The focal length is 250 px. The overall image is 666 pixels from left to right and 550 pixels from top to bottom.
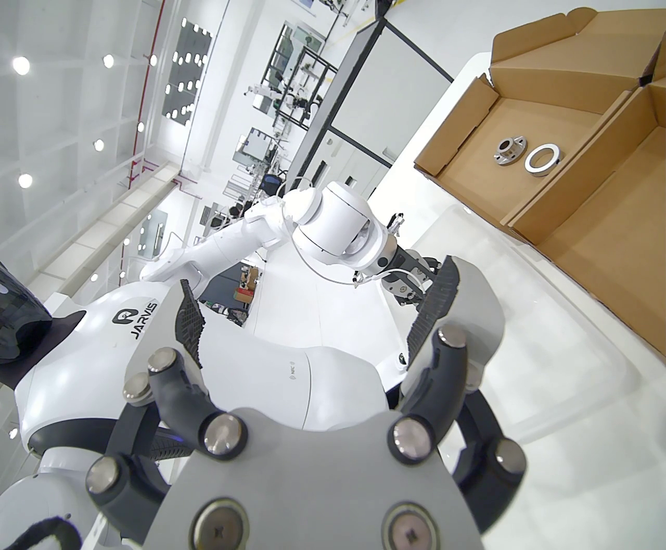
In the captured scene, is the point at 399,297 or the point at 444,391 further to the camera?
the point at 399,297

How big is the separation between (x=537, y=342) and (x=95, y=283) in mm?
7079

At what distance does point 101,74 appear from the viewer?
396.0cm

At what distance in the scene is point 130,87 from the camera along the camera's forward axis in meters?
4.70

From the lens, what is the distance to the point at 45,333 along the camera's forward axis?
39.4 centimetres

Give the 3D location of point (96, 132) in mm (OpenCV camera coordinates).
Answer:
(-4039, -2462, 4385)

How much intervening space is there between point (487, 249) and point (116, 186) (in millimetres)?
7165

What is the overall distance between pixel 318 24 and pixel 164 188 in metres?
4.75

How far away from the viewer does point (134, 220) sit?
207.42 inches

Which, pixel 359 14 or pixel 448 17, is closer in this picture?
pixel 448 17

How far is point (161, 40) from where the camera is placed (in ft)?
15.04

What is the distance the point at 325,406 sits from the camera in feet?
1.53

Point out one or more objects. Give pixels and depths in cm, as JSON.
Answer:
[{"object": "silver flanged hub", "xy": [510, 150], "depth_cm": 41.6}]

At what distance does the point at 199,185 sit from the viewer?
6.34 m

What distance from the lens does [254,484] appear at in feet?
0.16

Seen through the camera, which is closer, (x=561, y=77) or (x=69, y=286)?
(x=561, y=77)

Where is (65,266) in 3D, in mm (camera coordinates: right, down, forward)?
(-4412, 0, 4244)

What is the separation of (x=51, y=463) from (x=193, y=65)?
22.477ft
